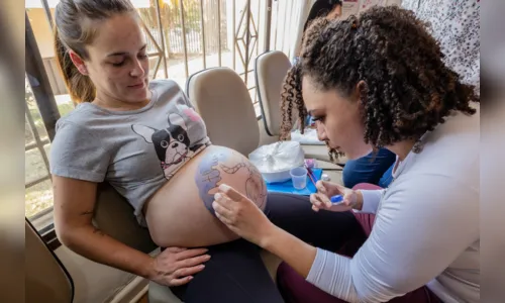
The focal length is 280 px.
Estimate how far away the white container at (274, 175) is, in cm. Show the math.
Edge pixels: (263, 178), (290, 175)
Physical size ≈ 13.5 cm
Apparent size = sqrt((290 - 263)^2 + (178 - 175)^2) = 27 px
Distance = focal length * physical size / apparent size = 280 * 13.5 / 27 = 140.0 cm
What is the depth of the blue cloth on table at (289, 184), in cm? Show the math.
Edge pixels: (266, 188), (322, 171)
Physical size ≈ 29.2 cm
Apparent size = sqrt((322 - 266)^2 + (188 - 171)^2) = 59 px
Distance = focal length * physical size / apparent size = 280 * 29.2 / 59 = 138.6 cm
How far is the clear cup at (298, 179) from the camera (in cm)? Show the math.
Edge pixels: (298, 166), (298, 189)
Physical size ≈ 11.4 cm
Apparent size = 189 - 166 = 23 px
Distance = focal length * physical size / apparent size = 280 * 11.4 / 23 = 138.8 cm
